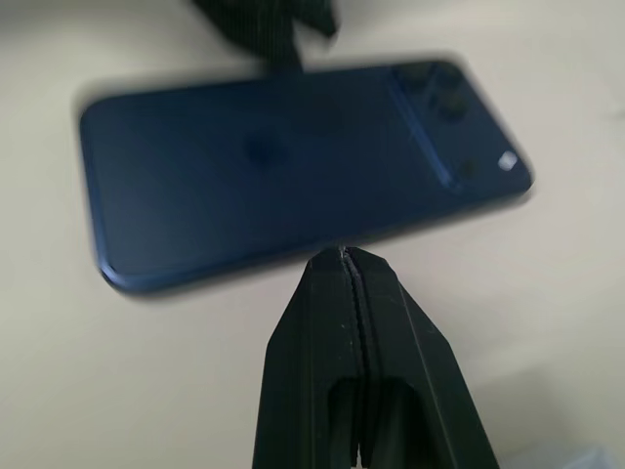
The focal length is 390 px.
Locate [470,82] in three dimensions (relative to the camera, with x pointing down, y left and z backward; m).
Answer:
(-0.065, -0.070, -0.164)

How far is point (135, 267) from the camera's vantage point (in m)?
0.10

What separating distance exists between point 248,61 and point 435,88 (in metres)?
0.08

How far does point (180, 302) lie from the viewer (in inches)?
4.16

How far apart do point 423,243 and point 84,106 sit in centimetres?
12.0

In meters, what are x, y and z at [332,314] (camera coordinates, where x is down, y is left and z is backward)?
(0.014, -0.004, -0.067)

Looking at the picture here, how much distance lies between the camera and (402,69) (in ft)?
0.52

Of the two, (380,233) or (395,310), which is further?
(380,233)

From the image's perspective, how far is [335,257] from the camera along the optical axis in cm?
8.4

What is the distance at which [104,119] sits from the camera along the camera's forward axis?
0.404 feet

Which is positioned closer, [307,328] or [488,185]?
[307,328]

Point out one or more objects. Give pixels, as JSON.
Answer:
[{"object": "phone", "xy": [293, 177]}]

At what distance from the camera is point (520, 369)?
11.1 cm

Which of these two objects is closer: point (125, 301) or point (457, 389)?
point (457, 389)

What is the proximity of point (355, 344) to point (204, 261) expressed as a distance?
6.0 cm

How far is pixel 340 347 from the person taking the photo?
61mm

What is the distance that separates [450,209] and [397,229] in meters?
0.02

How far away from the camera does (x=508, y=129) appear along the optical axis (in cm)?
15.5
